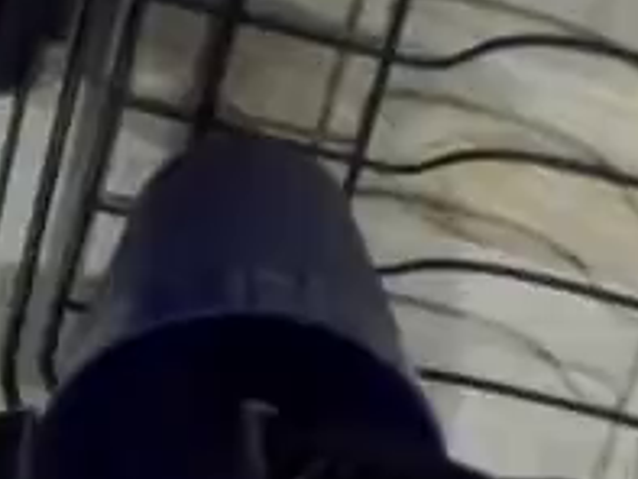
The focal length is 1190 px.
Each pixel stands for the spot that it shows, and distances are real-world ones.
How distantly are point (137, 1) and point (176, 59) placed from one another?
0.02 metres

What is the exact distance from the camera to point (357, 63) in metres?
0.33

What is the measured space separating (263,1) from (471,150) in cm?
7.0

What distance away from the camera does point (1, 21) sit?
18.7 centimetres

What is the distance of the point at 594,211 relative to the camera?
0.35 m

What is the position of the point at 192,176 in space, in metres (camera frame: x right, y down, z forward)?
(-0.029, -0.014, 0.268)

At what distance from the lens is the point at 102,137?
30.7cm

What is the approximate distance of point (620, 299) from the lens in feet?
1.14

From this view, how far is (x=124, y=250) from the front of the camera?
245 mm

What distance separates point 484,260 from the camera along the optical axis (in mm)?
343

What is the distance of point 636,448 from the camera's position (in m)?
0.36

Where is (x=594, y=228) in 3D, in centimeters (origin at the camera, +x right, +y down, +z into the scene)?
(7.5, -0.2, 34.8)

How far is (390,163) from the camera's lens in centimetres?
33.2

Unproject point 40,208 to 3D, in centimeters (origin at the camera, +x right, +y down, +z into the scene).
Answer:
(-6.9, -0.8, 29.0)
